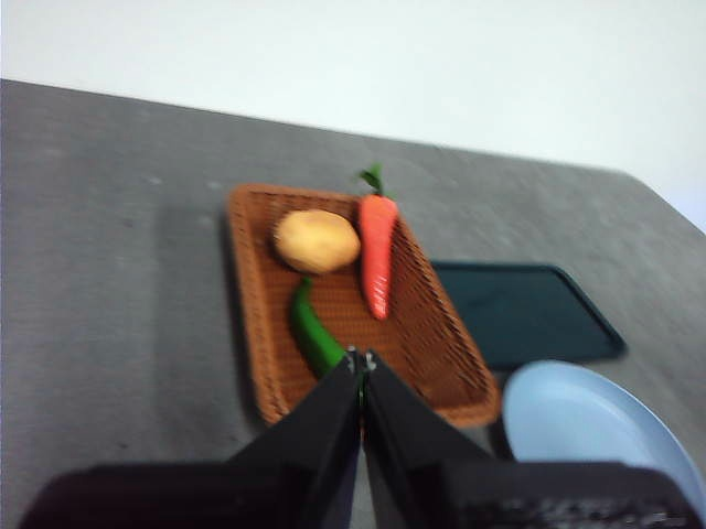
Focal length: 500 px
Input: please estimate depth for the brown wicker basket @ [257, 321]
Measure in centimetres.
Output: approximately 38.0 centimetres
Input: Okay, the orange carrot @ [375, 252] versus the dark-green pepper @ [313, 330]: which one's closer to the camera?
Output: the dark-green pepper
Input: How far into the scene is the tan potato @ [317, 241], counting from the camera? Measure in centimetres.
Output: approximately 47.4 centimetres
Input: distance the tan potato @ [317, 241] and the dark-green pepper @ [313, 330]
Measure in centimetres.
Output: approximately 9.2 centimetres
